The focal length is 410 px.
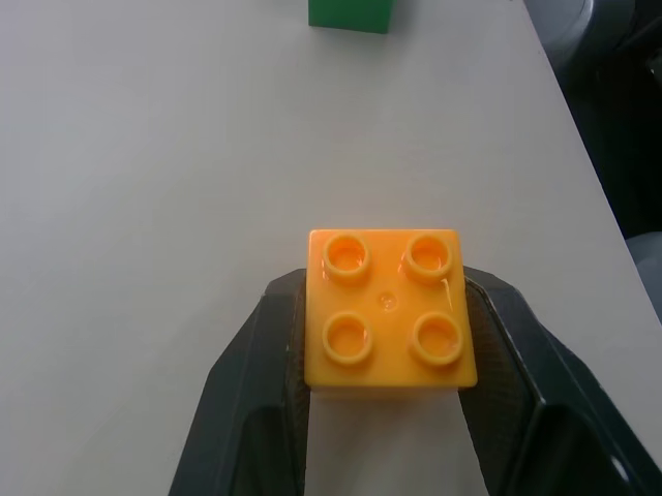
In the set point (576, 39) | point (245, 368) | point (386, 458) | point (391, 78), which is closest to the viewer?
point (245, 368)

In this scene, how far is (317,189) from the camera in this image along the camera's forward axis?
0.411 feet

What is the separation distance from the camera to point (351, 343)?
0.080 m

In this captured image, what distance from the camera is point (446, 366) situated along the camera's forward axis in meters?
0.078

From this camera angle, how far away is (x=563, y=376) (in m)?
0.062

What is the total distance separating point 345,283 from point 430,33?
0.398ft

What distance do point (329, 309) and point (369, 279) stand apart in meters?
0.011

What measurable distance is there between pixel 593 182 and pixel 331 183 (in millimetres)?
84

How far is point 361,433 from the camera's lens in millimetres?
92

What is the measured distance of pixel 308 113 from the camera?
139 mm

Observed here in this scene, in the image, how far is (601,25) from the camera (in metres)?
0.296

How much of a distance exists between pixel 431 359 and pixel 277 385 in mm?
30

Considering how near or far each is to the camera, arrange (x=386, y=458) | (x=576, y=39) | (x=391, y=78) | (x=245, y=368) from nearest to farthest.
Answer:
1. (x=245, y=368)
2. (x=386, y=458)
3. (x=391, y=78)
4. (x=576, y=39)

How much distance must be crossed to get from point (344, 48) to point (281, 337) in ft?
0.407

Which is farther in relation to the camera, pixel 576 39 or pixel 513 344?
pixel 576 39

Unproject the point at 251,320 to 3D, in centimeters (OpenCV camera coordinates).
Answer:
(-1.4, 1.3, 7.4)

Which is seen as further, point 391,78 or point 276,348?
point 391,78

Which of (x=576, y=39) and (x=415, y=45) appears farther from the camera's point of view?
(x=576, y=39)

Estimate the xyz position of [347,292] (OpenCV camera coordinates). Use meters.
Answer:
(0.003, 0.009, 0.084)

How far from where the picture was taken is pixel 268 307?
0.250ft

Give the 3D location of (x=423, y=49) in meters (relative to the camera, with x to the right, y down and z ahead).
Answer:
(0.035, -0.077, 0.153)

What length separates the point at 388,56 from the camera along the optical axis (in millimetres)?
151
